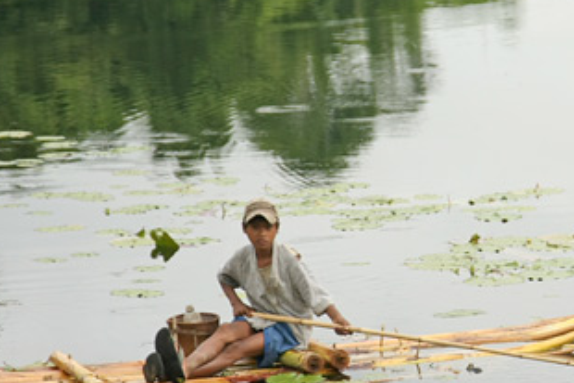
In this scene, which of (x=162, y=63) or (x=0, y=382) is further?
(x=162, y=63)

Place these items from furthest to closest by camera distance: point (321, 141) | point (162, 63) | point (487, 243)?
point (162, 63) → point (321, 141) → point (487, 243)

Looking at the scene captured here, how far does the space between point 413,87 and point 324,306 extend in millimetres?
17726

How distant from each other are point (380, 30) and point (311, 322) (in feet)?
83.8

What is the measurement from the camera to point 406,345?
19331 millimetres

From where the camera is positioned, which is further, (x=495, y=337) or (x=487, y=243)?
(x=487, y=243)

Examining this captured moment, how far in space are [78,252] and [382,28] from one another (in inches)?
771

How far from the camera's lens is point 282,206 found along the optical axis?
26.3 metres

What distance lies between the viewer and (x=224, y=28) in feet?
148

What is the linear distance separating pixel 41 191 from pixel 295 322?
9826mm

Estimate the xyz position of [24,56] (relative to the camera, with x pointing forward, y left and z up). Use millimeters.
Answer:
(41592, 2866, 1479)

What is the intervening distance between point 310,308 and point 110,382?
3.71 ft

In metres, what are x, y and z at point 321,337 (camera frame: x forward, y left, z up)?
(20.17, -0.18, -0.78)

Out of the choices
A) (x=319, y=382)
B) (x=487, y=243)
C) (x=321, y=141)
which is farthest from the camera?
(x=321, y=141)

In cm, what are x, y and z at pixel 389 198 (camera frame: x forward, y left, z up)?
(2676, -73, -5)

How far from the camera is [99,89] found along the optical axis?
3709cm

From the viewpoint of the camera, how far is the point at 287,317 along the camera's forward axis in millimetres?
18409

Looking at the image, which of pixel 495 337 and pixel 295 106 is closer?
pixel 495 337

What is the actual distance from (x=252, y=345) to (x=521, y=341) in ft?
5.15

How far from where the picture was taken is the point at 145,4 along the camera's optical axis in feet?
161

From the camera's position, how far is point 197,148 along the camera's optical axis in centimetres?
3095

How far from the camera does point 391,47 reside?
40.8 m

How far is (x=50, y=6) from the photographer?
48.9 metres
